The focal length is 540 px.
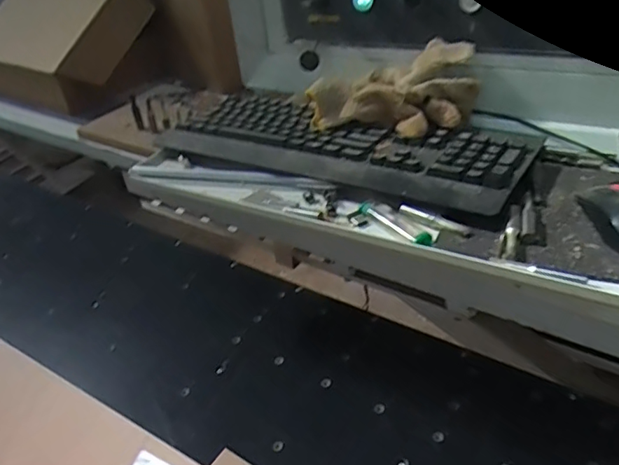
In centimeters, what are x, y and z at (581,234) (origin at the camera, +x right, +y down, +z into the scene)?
(23.1, 0.2, 45.6)

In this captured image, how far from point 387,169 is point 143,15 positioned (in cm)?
59.8

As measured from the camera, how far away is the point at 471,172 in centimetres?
50.9

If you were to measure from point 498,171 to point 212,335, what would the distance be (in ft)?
1.36

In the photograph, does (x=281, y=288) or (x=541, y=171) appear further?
(x=281, y=288)

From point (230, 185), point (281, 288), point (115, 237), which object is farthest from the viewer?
point (115, 237)

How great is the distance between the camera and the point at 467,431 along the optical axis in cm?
56.6

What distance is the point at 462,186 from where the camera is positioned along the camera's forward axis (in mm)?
499

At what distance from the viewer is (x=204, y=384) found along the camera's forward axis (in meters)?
0.64

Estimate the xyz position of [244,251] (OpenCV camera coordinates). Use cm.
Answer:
(-26.9, 8.0, 223.1)

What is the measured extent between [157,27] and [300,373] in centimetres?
66.4

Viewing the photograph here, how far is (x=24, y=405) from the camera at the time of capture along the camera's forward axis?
17.71 inches

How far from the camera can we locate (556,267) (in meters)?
0.43

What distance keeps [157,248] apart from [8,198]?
28.6 cm

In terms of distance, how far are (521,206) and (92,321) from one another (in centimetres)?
61.1

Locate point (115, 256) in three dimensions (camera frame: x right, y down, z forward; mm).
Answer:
(-310, 39, 858)

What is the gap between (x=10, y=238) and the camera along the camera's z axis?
907 millimetres

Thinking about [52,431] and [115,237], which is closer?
[52,431]

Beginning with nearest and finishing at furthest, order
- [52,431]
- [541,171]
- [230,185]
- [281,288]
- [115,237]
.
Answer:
[52,431] < [541,171] < [230,185] < [281,288] < [115,237]

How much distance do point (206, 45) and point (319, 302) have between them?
0.50 metres

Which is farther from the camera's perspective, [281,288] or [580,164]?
[281,288]

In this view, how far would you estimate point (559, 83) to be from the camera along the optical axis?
564mm

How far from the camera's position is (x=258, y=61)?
28.59 inches
